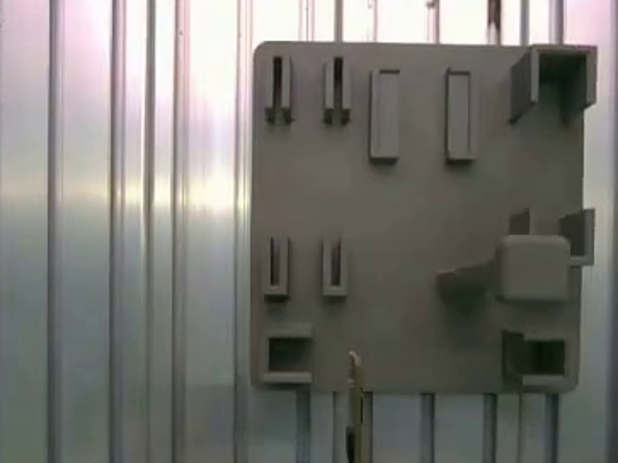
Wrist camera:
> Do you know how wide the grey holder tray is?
Around 20.1 centimetres
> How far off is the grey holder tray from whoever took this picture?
Around 42.1 centimetres
